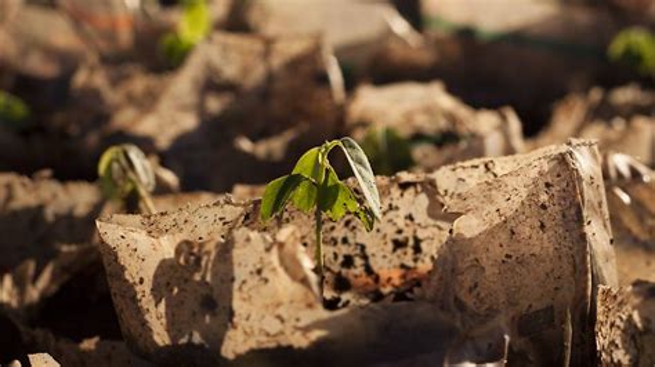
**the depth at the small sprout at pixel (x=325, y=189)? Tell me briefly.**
Depth: 0.464 m.

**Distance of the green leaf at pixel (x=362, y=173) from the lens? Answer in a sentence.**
It's 0.460 m away.

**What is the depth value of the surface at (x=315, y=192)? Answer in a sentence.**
I'd say 0.465 m.

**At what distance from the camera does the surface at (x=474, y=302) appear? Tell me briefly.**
0.453 m from the camera.

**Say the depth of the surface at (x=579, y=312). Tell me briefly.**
Roughly 0.454 m from the viewpoint.

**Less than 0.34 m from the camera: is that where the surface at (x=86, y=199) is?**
no

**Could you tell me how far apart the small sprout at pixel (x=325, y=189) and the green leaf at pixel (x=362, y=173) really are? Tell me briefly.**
Just about 0.012 m.

